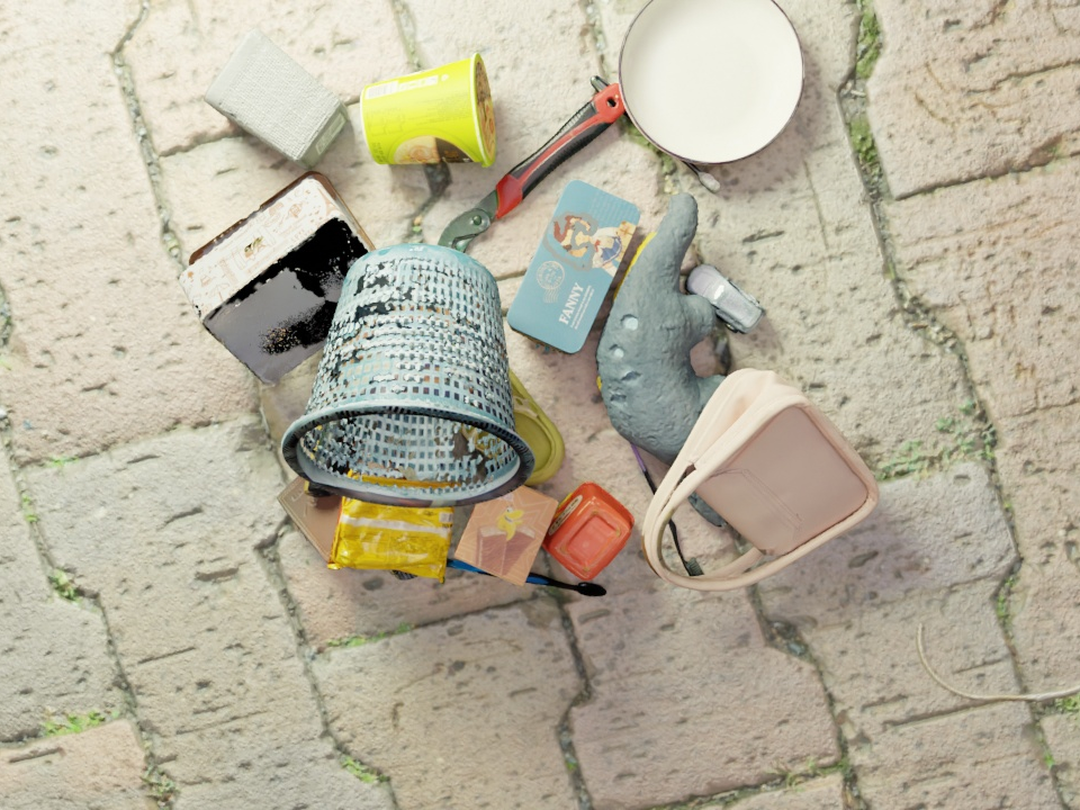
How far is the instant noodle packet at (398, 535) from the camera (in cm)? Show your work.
Edge pixels: (335, 530), (450, 545)
True span across the line of sight ~ 11.8 cm
Span in pixels = sqrt((450 - 335)**2 + (545 - 530)**2) = 116 px
Focal length ~ 1030 px
Depth = focal length * true span / span in pixels = 1030 * 11.8 / 116 = 104.8 cm
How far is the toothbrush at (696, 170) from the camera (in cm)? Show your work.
Edge pixels: (591, 77), (719, 192)
True span across the line of sight ~ 18.1 cm
Span in pixels = sqrt((719 - 591)**2 + (192 - 77)**2) = 172 px
Depth = focal length * true span / span in pixels = 1030 * 18.1 / 172 = 108.4 cm
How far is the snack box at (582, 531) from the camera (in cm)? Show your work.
Edge pixels: (614, 497), (560, 564)
True span across the line of sight ~ 9.1 cm
Span in pixels = sqrt((614 - 560)**2 + (564 - 497)**2) = 86 px
Depth = focal length * true span / span in pixels = 1030 * 9.1 / 86 = 109.0 cm
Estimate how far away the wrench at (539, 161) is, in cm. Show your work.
Edge pixels: (455, 249), (619, 86)
True span across the line of sight ~ 24.4 cm
Span in pixels = sqrt((619 - 455)**2 + (249 - 86)**2) = 231 px
Depth = focal length * true span / span in pixels = 1030 * 24.4 / 231 = 108.8 cm
